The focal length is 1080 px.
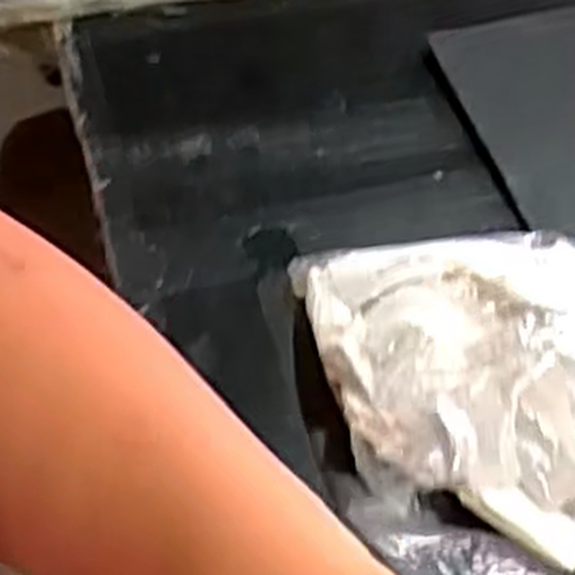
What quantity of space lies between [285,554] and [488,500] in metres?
0.17

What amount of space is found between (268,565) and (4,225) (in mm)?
147

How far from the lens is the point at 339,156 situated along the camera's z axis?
0.62 metres

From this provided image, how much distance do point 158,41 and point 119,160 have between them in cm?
9.0

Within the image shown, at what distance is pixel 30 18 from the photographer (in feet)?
2.17

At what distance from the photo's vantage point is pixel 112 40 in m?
0.66

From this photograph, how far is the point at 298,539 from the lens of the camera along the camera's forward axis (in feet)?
1.18

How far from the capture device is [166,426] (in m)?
0.36

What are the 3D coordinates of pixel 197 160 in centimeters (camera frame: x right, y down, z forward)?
(-5.2, -7.3, 62.0)

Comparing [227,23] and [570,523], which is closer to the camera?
[570,523]

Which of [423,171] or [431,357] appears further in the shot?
[423,171]

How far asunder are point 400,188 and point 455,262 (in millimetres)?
91

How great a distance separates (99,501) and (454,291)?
0.736 feet

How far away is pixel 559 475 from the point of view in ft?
1.64

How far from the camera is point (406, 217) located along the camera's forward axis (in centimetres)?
59.1

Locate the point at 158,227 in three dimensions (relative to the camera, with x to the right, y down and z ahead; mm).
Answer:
(-71, -33, 594)

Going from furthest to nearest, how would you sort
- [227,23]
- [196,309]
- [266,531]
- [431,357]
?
[227,23] > [196,309] > [431,357] > [266,531]

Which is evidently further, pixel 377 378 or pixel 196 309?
pixel 196 309

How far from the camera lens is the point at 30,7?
2.178ft

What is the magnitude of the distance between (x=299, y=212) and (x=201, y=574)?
282mm

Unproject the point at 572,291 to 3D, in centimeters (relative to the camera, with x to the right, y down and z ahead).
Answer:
(13.7, 0.2, 52.2)

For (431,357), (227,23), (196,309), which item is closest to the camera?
(431,357)

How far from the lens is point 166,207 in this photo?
0.60 m
